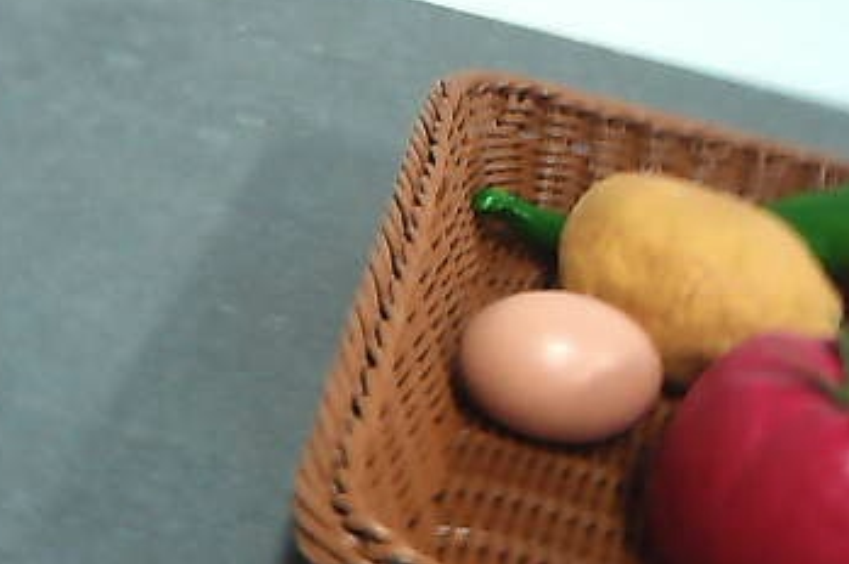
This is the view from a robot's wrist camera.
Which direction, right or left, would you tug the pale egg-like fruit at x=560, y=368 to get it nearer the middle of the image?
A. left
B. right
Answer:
A.
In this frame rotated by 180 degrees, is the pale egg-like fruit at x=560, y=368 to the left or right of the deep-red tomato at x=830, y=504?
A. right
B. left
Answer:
A.
